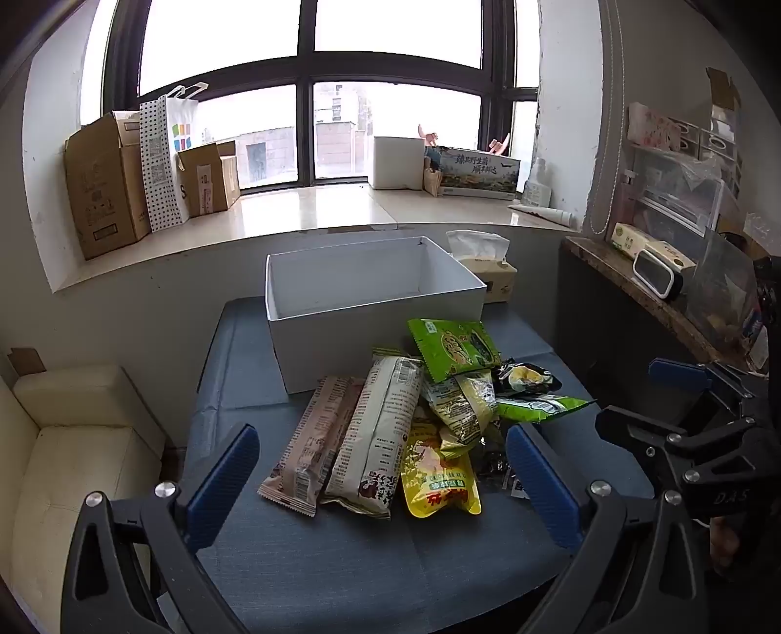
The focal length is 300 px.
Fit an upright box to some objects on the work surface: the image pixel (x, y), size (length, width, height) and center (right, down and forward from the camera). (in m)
1. white snack package: [363, 479], [0.154, 0.062, 0.079], [-0.011, 0.122, 0.287] m

